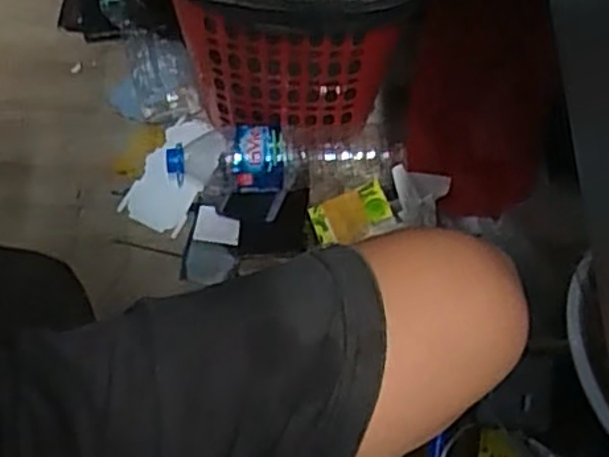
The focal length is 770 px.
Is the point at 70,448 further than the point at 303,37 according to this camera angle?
No

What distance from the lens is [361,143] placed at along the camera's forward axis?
1056 mm

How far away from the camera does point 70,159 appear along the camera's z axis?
1.047 m

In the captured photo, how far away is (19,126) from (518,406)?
75.8 centimetres

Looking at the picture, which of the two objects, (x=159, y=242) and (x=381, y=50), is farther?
(x=159, y=242)

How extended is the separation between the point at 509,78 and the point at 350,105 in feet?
0.653

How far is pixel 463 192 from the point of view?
925mm

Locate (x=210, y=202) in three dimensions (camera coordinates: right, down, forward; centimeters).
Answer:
(-12.2, -3.3, 100.7)

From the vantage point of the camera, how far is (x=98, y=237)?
100.7 cm

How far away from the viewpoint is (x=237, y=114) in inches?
38.79

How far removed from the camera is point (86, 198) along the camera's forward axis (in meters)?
1.027

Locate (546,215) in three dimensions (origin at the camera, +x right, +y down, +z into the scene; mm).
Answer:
(276, -14, 883)

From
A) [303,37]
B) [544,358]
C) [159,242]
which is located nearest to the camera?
[544,358]

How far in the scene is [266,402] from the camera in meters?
0.413

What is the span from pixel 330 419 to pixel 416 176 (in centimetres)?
54.5

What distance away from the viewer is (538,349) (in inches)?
28.12

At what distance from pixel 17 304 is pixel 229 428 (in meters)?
0.169

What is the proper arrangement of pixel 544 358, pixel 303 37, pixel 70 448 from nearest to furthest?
pixel 70 448 < pixel 544 358 < pixel 303 37

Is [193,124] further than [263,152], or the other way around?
[193,124]

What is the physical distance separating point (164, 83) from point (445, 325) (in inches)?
27.50

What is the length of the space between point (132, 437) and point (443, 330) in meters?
0.182

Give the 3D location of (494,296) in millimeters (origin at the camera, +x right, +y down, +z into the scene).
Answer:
(113, 40, 460)

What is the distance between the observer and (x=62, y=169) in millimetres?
1041
